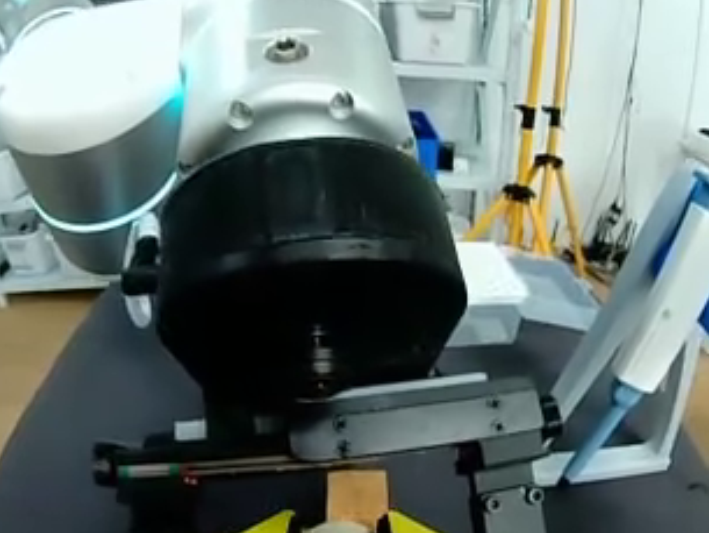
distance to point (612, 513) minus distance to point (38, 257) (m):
-1.650
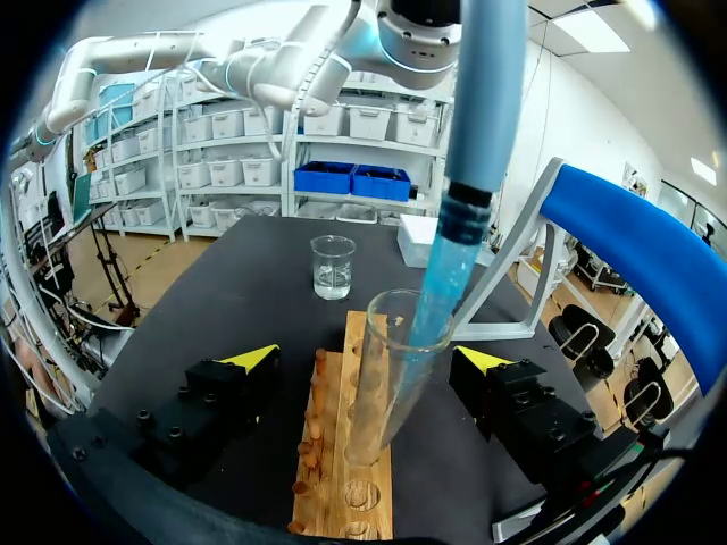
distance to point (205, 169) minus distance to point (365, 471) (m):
1.517
